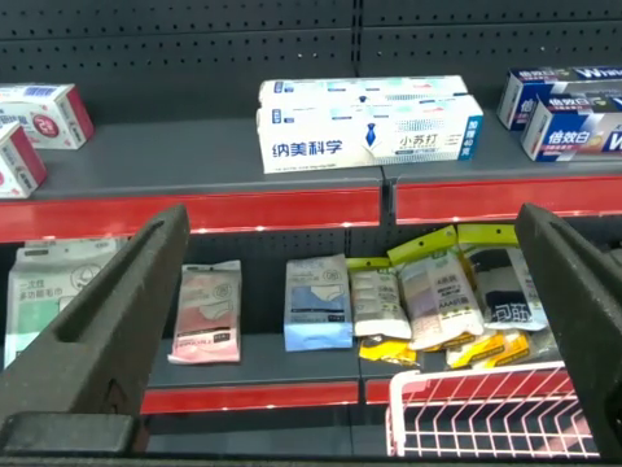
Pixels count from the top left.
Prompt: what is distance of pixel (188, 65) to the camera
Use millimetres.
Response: Pixel (188, 65) sits about 630 mm away.

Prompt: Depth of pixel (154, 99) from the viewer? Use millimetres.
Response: Roughly 581 mm.

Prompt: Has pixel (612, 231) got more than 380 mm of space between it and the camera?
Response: yes

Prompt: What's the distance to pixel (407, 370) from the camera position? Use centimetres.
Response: Roughly 71.5 cm.

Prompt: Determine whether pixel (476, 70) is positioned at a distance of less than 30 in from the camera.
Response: yes

